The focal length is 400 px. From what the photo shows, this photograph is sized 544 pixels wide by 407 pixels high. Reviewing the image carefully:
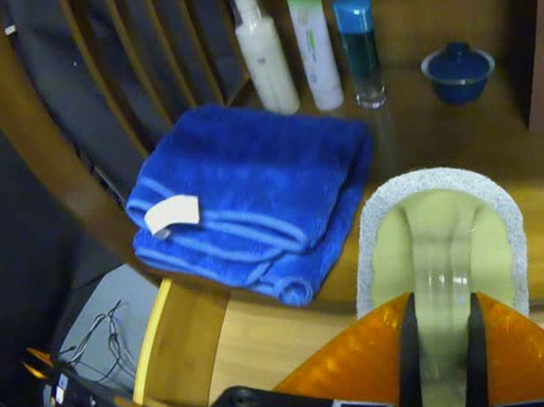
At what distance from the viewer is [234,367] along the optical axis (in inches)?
15.25

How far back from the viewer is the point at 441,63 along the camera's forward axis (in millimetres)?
344

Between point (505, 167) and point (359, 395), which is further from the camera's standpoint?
point (505, 167)

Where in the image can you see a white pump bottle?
[263, 47]

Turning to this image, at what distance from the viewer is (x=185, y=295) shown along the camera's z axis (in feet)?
1.199

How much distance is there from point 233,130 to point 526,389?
0.309 meters

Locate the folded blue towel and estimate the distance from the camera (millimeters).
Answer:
[251, 199], 292 millimeters

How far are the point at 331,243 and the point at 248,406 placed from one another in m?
0.218

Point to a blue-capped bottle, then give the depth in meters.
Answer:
[360, 49], 0.348 meters

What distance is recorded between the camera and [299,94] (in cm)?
47.5

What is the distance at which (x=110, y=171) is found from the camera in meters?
1.306

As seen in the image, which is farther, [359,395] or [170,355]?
[170,355]

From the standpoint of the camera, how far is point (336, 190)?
11.27 inches

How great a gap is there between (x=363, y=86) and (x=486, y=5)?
181mm

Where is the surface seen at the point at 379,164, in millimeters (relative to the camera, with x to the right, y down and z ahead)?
(97, -41, 352)

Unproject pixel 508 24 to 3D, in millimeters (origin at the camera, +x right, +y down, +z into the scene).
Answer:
(255, -236, 350)

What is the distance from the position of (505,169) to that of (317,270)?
185 mm

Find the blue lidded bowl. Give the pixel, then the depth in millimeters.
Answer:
(458, 72), 327 millimeters

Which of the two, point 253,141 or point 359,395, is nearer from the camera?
point 359,395

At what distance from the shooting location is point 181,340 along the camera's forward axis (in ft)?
1.143

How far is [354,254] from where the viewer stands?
0.296m
